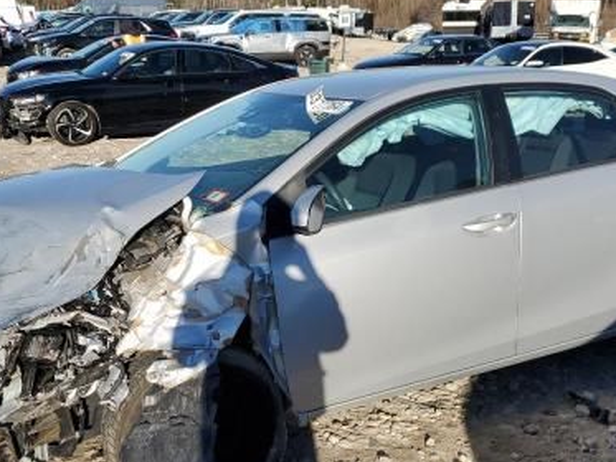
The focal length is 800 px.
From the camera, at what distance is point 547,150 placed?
3875mm

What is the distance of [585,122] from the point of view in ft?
13.4

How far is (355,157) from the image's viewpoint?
3.50 m

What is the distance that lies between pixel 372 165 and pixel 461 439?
1.40 m

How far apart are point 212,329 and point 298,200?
608 millimetres

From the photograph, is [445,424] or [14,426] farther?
[445,424]

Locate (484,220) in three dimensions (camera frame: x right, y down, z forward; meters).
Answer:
(0.78, -0.05, 3.54)

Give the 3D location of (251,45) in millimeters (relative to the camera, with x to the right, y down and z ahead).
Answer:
(-1988, -6583, 29106)

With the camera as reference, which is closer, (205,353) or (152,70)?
(205,353)

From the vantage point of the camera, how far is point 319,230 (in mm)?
3139

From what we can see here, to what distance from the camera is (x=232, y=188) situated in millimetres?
3388

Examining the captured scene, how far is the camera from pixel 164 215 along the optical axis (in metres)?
3.21

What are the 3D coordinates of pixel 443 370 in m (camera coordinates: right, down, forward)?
(0.62, 0.63, 3.59)

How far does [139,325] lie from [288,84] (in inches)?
74.7

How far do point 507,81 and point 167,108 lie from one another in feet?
34.3

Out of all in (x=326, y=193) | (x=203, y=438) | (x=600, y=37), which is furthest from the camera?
(x=600, y=37)

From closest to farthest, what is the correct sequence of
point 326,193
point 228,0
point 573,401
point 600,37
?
1. point 326,193
2. point 573,401
3. point 600,37
4. point 228,0

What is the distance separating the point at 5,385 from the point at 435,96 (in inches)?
87.0

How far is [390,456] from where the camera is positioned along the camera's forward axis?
3.65 metres

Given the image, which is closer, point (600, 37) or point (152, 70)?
point (152, 70)

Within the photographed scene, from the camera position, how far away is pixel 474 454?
3664mm

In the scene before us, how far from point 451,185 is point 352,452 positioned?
132cm

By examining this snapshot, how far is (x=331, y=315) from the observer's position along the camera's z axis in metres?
3.22
